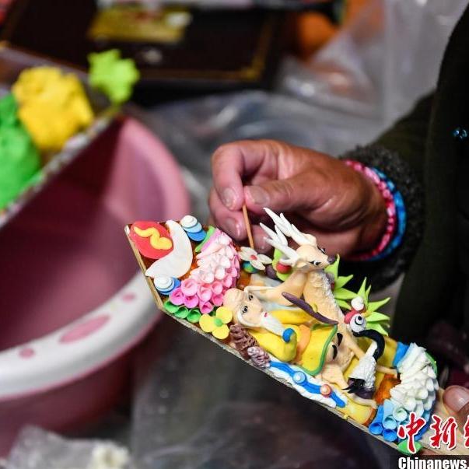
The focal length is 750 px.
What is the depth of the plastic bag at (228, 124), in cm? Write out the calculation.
Opposite edges: (193, 211), (381, 120)
Real size ≈ 30.7 cm
Size in pixels = √((381 − 193)² + (211 − 120)²) = 209 px
Depth = focal length × real size / size in pixels = 750 × 30.7 / 209 = 110.2 cm
